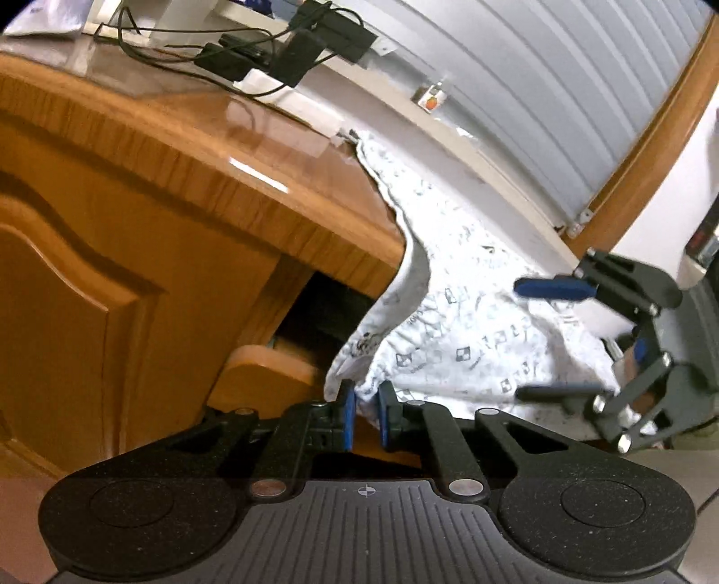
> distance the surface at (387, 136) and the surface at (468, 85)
approximately 21.0 centimetres
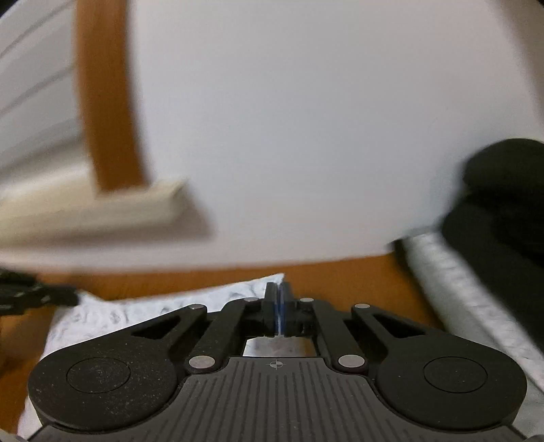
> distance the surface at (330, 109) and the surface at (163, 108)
approximately 16.1 centimetres
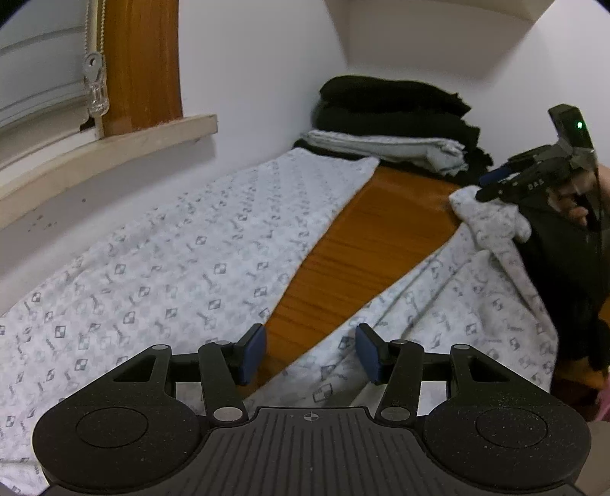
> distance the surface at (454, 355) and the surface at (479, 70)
approximately 81.0 centimetres
